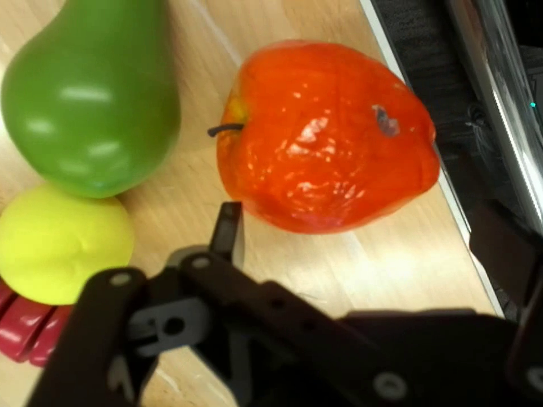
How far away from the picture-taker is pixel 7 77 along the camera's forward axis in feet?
0.52

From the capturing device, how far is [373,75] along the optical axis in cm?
14.5

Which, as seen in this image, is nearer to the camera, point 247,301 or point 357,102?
point 247,301

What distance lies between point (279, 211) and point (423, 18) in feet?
3.09

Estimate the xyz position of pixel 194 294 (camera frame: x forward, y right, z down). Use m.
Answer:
(0.105, -0.019, 0.023)

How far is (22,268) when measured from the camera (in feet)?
0.64

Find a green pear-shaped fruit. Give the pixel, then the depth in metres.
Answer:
[91,108], 0.153 metres

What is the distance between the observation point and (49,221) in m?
0.19

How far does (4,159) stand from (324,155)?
19.2cm

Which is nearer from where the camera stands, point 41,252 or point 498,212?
point 498,212

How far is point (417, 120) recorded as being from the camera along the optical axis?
0.15 meters

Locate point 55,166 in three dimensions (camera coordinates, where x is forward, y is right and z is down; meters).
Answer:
(0.164, -0.082, -0.014)

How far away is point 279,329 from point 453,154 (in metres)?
1.05

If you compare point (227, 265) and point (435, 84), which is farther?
point (435, 84)

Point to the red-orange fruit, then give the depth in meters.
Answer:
(324,135), 0.136 meters

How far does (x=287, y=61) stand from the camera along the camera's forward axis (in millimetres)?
143

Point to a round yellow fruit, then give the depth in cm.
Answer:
(63, 243), 19.5 cm

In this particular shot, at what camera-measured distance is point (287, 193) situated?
0.471 ft

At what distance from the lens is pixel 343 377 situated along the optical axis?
68mm

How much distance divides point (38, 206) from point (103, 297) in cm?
11.9
